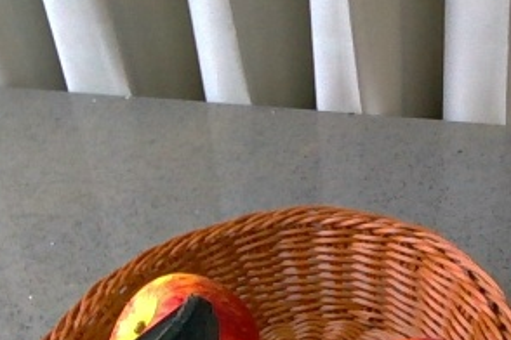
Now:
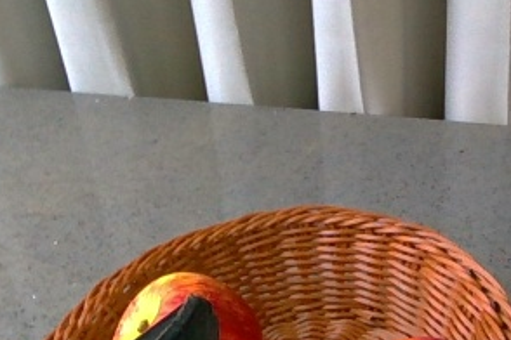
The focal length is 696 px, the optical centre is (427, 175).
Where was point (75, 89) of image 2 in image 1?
[72, 89]
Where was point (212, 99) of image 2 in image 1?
[210, 99]
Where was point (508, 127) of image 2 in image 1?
[506, 127]
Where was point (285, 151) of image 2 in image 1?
[283, 151]
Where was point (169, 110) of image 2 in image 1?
[166, 110]
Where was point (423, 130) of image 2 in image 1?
[421, 130]
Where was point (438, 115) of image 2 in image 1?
[437, 115]
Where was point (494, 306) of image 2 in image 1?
[492, 306]
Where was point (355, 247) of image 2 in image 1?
[352, 247]
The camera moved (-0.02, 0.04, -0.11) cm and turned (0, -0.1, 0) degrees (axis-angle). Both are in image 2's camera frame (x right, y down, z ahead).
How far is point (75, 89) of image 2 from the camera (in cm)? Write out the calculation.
In image 1: (72, 89)
Lens distortion: small
With the camera's turn undone = (72, 89) rotated by (0, 0.1, 0) degrees = (74, 89)
Shift in x = 74 - 75 = -1 px, too small to triangulate
Depth by eye ≈ 74.3 cm
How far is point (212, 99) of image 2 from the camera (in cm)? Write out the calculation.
In image 1: (210, 99)
Lens distortion: small
With the camera's turn undone = (210, 99) rotated by (0, 0.1, 0) degrees = (211, 99)
Shift in x = 211 - 212 = -1 px, too small to triangulate
Depth by eye ≈ 73.0 cm
